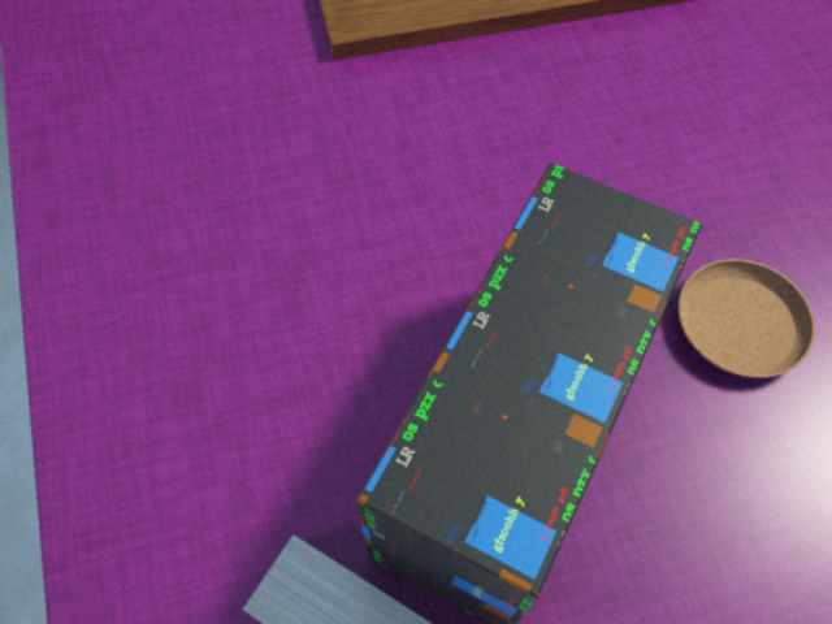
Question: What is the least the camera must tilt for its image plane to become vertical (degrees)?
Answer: 62°

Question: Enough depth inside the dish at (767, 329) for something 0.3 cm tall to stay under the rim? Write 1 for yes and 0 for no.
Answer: 1

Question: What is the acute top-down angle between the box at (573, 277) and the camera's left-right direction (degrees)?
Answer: 62°

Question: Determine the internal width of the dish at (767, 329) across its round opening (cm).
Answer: 5.3 cm

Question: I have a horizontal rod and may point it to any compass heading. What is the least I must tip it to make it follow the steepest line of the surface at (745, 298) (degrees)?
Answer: 0°

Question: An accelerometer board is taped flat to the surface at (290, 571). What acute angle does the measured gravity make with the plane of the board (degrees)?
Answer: 90°

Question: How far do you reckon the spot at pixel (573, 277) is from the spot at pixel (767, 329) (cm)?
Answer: 12.4 cm

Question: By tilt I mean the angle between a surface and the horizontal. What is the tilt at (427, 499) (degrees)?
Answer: 0°

